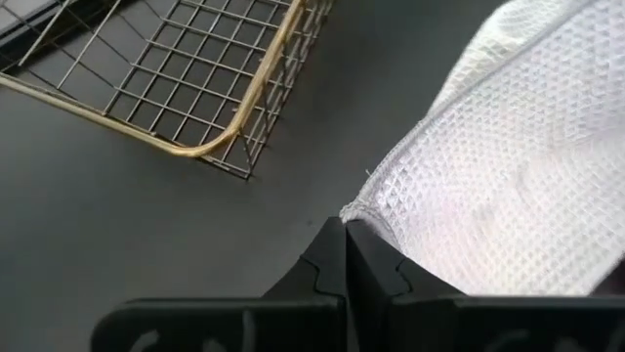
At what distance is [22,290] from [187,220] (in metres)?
0.139

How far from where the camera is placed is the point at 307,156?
10.30 inches

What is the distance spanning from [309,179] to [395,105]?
0.098 meters

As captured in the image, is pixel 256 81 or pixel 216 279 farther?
pixel 216 279

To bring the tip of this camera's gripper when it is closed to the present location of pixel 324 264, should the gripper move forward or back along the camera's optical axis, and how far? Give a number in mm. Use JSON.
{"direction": "back", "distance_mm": 39}

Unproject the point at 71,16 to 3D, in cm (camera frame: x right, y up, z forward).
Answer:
(-24.5, 16.4, 31.5)

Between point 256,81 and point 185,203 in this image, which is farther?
point 185,203

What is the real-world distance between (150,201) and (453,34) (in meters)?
0.303

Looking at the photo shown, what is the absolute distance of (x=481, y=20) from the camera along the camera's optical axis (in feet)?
0.946

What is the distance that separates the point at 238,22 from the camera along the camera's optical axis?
306mm

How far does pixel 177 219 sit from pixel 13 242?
0.461ft

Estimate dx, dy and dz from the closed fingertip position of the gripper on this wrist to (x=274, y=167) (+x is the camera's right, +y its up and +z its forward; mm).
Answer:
(-43, 29, 151)

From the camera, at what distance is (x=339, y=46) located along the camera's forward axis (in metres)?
0.292

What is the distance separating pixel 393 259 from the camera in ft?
0.242

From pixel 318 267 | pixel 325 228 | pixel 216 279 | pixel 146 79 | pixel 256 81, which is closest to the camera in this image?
pixel 318 267

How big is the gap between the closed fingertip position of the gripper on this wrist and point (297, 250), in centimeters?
13.6

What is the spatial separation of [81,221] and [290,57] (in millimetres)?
228

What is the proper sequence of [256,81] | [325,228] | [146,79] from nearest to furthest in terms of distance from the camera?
[325,228] < [256,81] < [146,79]

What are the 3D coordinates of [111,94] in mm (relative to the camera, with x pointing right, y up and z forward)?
(-191, 80, 295)

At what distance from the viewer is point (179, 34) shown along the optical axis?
30.9 cm

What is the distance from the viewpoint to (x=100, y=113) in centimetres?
28.7

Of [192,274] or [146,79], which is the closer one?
[192,274]

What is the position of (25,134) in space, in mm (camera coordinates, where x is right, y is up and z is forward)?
(-267, 41, 288)

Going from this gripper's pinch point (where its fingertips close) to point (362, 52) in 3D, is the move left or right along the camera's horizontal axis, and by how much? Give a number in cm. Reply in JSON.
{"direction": "right", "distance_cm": 3.3}

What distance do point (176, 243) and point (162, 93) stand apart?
140 mm

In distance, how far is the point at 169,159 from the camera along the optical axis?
10.65 inches

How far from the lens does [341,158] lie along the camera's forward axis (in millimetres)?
258
